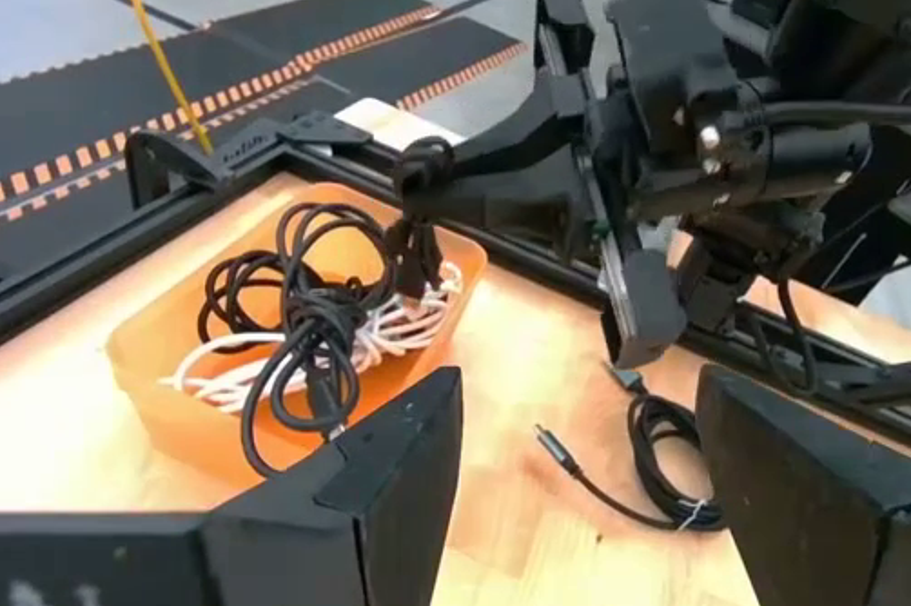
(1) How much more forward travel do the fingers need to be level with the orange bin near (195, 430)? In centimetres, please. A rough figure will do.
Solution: 13
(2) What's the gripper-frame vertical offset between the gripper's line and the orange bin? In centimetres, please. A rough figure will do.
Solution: down by 9
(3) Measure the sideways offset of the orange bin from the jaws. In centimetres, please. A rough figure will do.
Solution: left by 16
